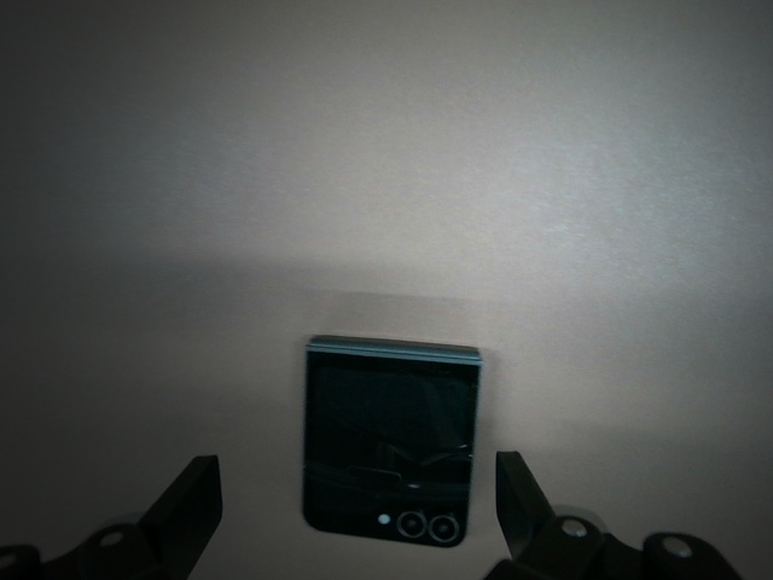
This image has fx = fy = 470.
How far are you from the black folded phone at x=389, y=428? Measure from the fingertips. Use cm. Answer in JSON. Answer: {"answer_cm": 3.1}
